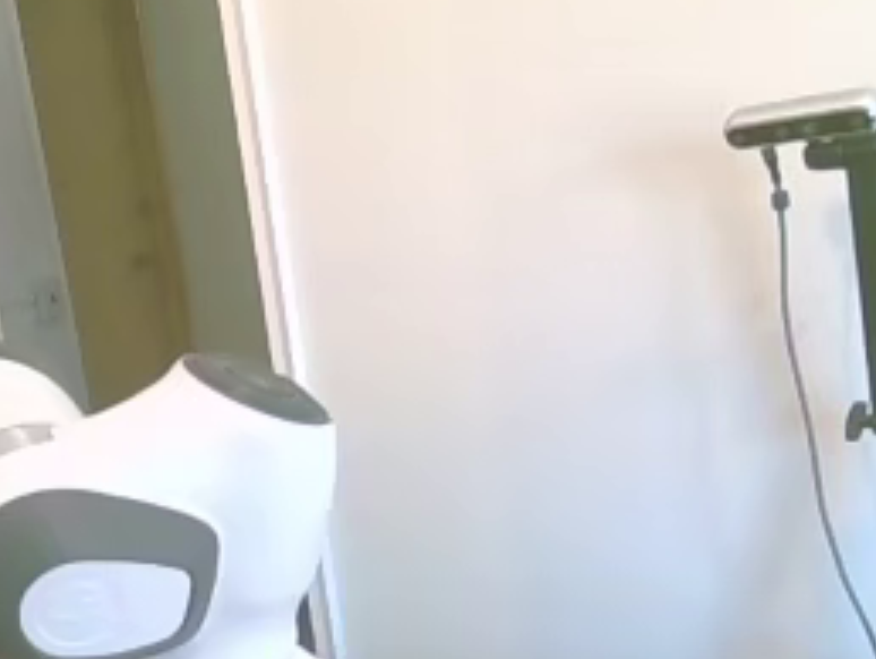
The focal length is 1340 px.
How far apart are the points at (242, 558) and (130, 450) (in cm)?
6.9
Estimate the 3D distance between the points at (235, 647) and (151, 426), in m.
0.110
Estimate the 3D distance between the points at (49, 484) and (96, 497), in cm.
1.9
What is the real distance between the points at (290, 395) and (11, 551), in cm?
13.7
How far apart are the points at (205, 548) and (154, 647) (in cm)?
4.6
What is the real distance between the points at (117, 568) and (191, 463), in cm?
5.4
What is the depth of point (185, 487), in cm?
54.1
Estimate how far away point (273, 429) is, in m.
0.551
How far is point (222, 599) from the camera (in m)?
0.571
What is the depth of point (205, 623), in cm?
57.4
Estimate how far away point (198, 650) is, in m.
0.583
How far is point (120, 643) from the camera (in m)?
0.536
